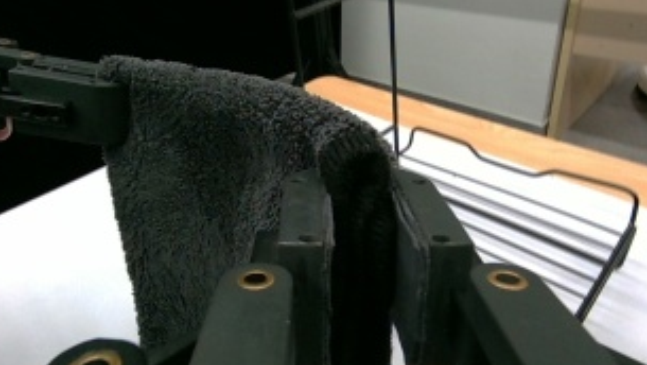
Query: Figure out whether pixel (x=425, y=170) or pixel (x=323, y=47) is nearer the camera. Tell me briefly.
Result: That would be pixel (x=425, y=170).
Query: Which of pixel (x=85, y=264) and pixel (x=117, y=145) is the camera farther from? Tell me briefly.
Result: Pixel (x=85, y=264) is further away.
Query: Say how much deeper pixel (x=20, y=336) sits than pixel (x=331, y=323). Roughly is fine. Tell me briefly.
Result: Something like 255 millimeters.
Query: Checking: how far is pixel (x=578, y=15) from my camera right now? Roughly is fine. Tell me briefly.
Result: Around 1314 millimeters.
